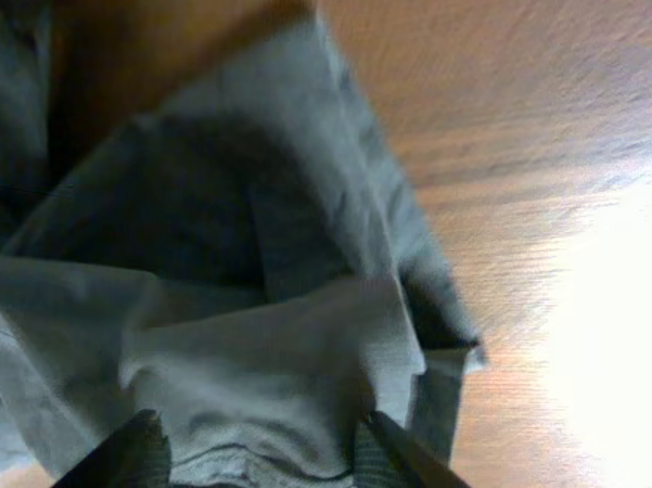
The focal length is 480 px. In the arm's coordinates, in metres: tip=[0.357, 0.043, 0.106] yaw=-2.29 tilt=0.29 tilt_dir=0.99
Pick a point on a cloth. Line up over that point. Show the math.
Cloth: at (209, 283)
Where the gripper would land: (335, 242)
Gap right in the picture ≈ -0.048 m
Gap up in the picture ≈ -0.024 m
Picture right, in the arm's axes = (cos(yaw), sin(yaw)) = (cos(-2.29), sin(-2.29)) = (-0.659, -0.752)
Picture up, in the arm's axes = (-sin(yaw), cos(yaw)) = (0.752, -0.659)
Move = gap right × picture right + gap up × picture up = -0.048 × (-0.659, -0.752) + (-0.024) × (0.752, -0.659) = (0.014, 0.052) m
New position = tip + move = (0.357, 0.043) + (0.014, 0.052) = (0.371, 0.095) m
Length of the move = √(0.014² + 0.052²) = 0.054 m
Lined up already (within 0.02 m)? 0.054 ≥ 0.02, so no
